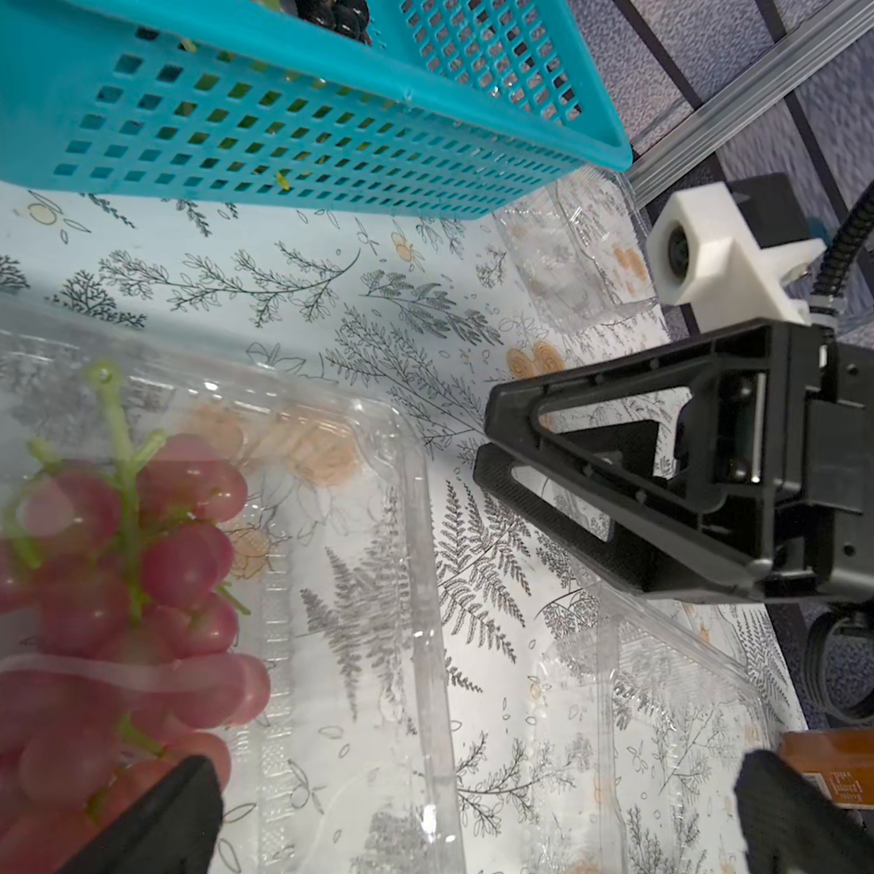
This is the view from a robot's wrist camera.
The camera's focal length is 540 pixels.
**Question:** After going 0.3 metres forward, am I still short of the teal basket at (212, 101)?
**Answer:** no

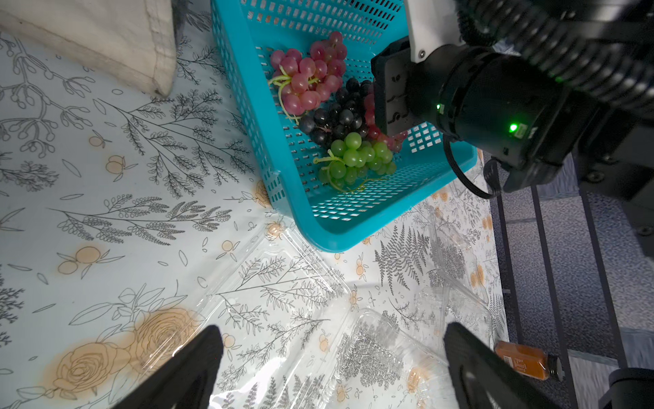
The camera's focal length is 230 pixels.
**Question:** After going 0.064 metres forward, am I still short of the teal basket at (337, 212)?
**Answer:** yes

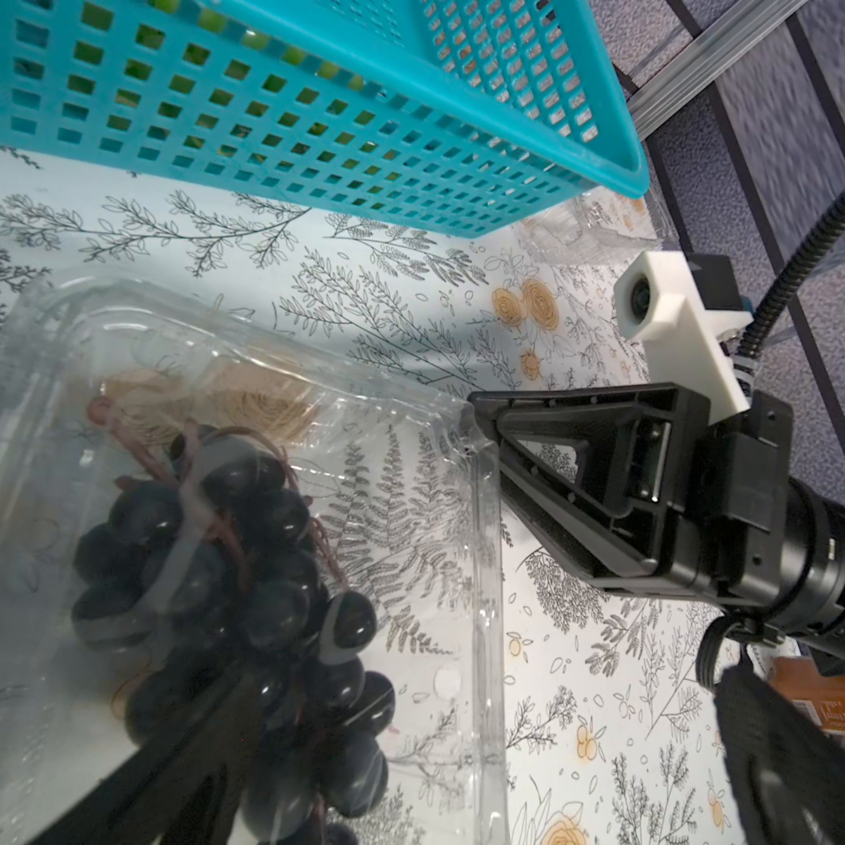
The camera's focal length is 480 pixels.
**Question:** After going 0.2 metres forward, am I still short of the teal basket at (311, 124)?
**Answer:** no

